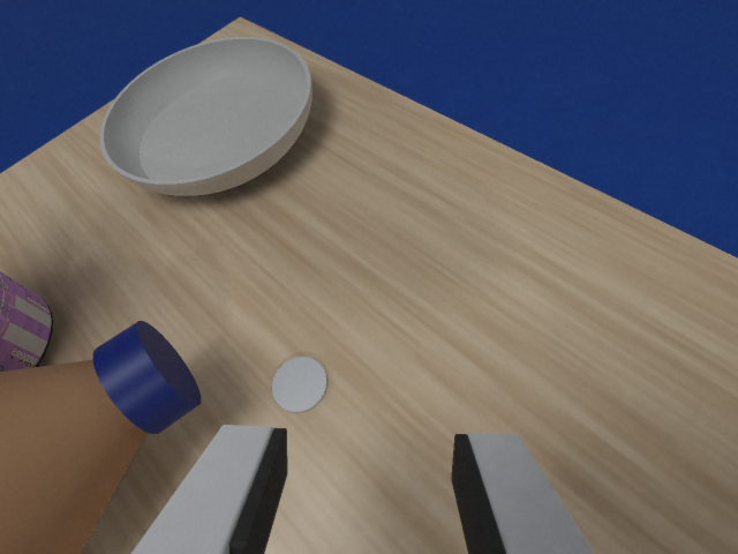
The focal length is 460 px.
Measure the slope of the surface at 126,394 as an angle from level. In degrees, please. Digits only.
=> 37
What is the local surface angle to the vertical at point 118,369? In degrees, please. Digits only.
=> 78
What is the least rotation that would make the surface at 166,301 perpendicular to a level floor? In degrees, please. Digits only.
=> 90
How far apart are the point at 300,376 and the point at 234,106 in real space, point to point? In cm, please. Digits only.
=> 15.0
